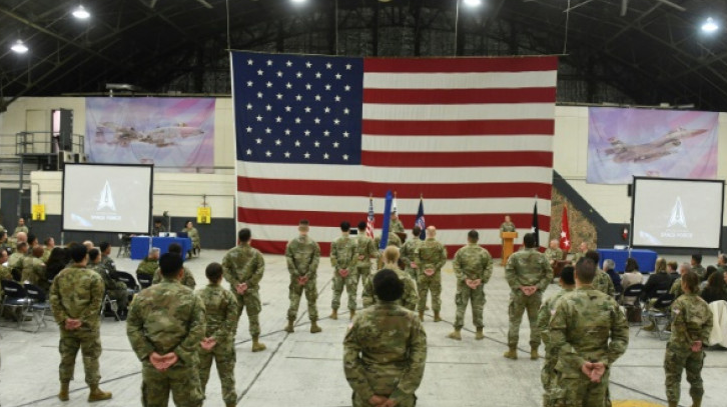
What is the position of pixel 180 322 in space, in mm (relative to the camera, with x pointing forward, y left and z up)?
(4425, 1257, -819)

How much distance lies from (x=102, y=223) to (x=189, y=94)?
14.5m

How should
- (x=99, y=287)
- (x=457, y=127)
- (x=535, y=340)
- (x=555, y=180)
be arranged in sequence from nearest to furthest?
(x=99, y=287)
(x=535, y=340)
(x=457, y=127)
(x=555, y=180)

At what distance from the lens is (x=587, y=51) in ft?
88.7

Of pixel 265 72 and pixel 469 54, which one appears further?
pixel 469 54

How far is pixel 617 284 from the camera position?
1113 centimetres

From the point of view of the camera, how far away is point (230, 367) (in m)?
5.69

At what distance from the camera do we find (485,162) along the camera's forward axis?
1500 cm

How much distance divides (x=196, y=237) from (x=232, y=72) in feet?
18.1

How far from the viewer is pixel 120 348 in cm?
849

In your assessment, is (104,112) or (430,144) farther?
(104,112)

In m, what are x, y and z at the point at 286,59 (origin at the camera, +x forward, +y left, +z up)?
(15.86, 1.93, 3.65)

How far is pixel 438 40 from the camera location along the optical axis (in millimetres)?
27243

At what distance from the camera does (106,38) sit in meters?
23.1

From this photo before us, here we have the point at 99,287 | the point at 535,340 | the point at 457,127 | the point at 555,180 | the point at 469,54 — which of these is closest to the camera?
the point at 99,287

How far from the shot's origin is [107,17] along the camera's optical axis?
72.1ft

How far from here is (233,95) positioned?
15730mm

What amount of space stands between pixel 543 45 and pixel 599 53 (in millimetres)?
2469

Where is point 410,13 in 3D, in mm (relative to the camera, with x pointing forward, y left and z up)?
(27324, -2058, 8384)

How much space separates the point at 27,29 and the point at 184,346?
1987 centimetres

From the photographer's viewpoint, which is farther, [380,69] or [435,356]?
[380,69]

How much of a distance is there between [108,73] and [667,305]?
982 inches

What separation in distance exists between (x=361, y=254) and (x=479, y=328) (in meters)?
2.12
